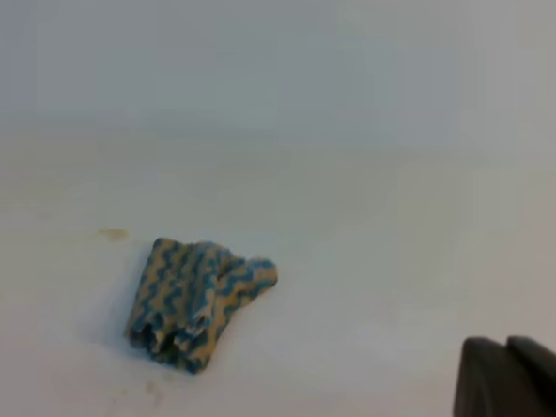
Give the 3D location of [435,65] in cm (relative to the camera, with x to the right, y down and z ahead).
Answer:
(12.1, -11.0, 45.0)

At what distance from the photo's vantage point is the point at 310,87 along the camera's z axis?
0.466m

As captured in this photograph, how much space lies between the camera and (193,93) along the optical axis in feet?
1.575

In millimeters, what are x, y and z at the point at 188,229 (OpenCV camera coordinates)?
(-65, 15, 414)

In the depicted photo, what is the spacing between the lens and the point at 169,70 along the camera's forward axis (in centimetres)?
47.6

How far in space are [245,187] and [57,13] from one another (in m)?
0.209

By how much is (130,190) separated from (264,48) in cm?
15.3

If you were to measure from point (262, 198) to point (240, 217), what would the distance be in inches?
0.91

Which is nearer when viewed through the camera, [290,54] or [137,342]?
[137,342]

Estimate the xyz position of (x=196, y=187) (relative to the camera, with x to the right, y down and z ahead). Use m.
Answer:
(-0.061, -0.016, 0.431)

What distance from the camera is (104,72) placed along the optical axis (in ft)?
1.582

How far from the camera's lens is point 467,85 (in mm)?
454

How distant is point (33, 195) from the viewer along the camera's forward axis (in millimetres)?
427

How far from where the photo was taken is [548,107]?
455 millimetres

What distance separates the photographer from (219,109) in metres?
0.481

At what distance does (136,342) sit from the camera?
0.322 metres

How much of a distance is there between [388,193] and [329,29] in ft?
0.436

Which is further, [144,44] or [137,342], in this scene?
[144,44]

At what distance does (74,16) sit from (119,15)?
1.46 inches

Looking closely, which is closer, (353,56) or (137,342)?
(137,342)

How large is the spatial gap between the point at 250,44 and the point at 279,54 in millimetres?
24
